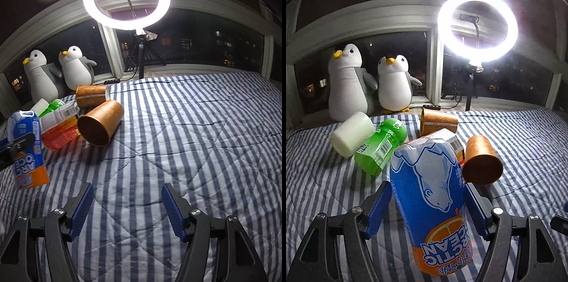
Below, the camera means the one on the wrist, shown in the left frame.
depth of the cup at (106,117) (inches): 9
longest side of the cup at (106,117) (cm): 10
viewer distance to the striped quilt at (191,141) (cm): 23
